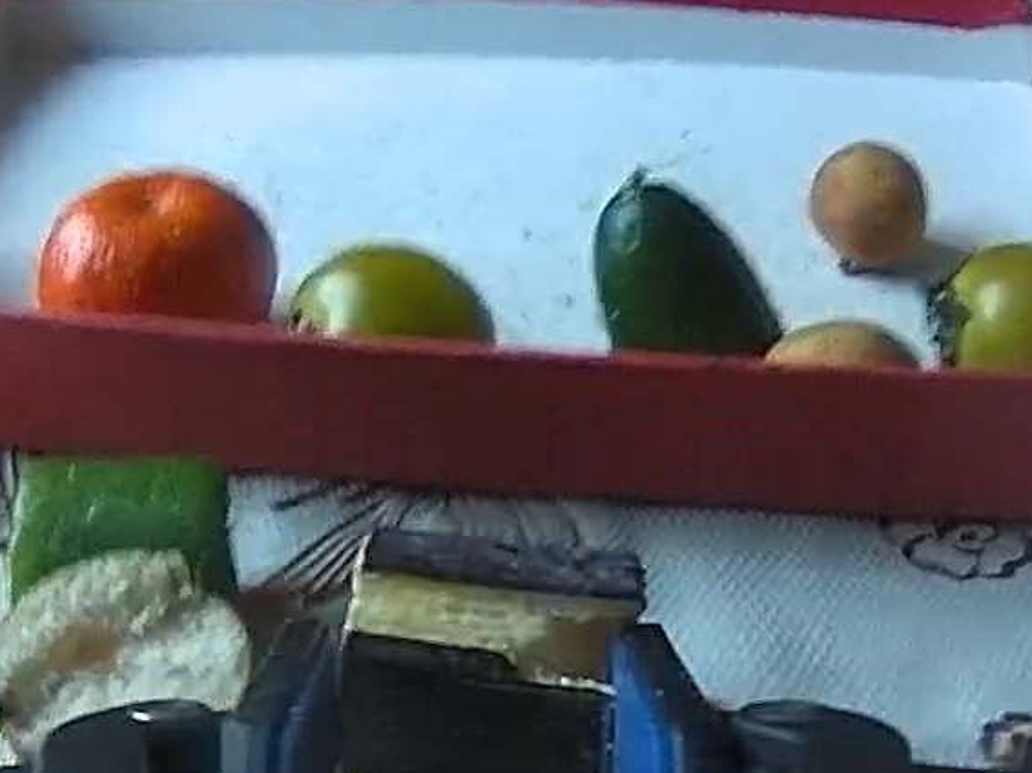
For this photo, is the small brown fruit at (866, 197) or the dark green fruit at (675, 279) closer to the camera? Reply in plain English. Of the small brown fruit at (866, 197) and the dark green fruit at (675, 279), the shallower in depth is the dark green fruit.
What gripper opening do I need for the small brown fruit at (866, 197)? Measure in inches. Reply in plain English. The breadth of the small brown fruit at (866, 197) is about 1.0 inches.
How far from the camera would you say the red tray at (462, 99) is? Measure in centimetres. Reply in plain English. Relative to the camera, the red tray at (462, 99) sits at a depth of 35.7 centimetres.
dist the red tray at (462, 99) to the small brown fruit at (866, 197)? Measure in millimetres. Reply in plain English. Measured in 3D, the distance from the red tray at (462, 99) to the small brown fruit at (866, 197) is 123 millimetres.
